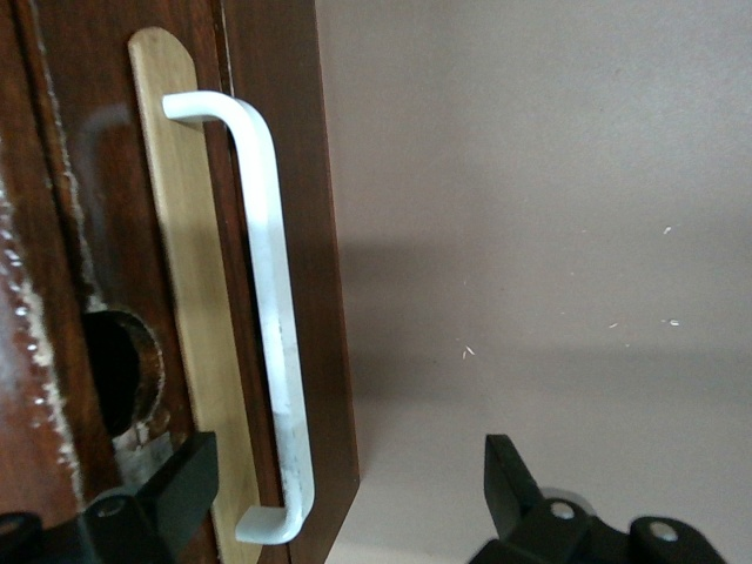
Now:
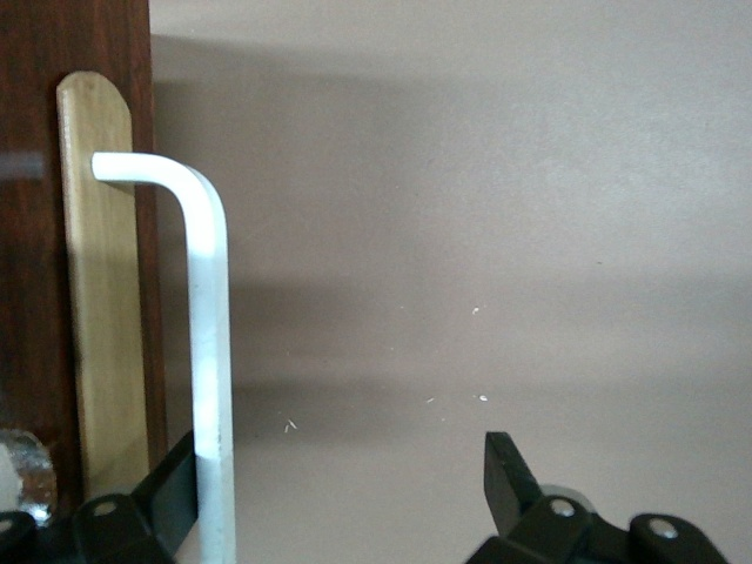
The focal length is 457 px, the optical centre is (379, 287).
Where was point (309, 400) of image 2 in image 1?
[486, 327]
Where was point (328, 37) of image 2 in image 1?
out of view
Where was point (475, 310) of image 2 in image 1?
[667, 230]
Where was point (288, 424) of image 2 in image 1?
[466, 350]
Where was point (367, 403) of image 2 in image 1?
[545, 329]
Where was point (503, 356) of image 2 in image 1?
[699, 277]
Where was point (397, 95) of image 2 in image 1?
[579, 0]
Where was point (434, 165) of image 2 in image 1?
[621, 73]
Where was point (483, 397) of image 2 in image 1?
[674, 322]
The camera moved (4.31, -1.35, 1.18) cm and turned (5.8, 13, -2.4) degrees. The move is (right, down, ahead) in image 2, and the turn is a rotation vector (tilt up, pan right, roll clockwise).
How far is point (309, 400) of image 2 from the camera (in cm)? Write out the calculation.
In image 1: (486, 327)
Lens distortion: small
With the camera's turn undone = (486, 327) rotated by (-5.8, -13, 2.4) degrees = (378, 375)
Shift in x = 378 - 309 = 69 px
Pixels from centre = 378 - 379 = -1 px
Depth = (focal length · move right - pixels from centre · move ahead) / shift = (457 · 4.31 - (-1) · 1.18) / 69 = (1969.67 - (-1.18)) / 69 = 1970.85 / 69 = 28.6 cm
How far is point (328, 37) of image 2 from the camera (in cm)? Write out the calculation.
In image 1: out of view, so can't triangulate
Estimated depth ≈ 25.6 cm
